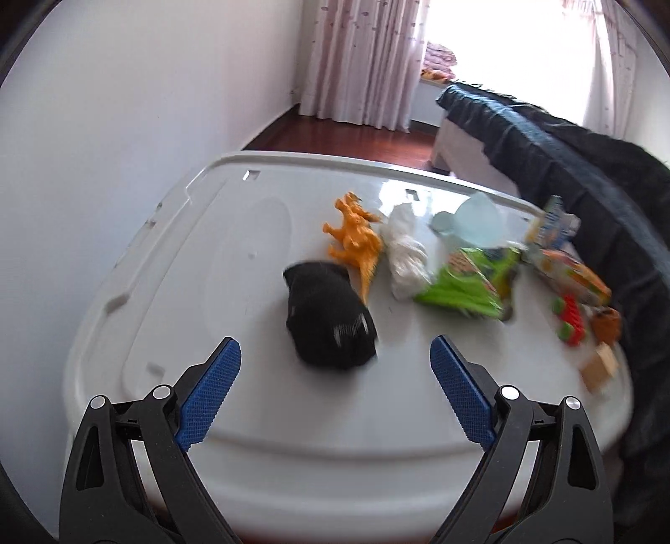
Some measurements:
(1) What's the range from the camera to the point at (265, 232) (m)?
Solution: 0.256 meters
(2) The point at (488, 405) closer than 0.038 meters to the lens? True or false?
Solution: false
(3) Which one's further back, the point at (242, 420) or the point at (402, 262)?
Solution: the point at (402, 262)
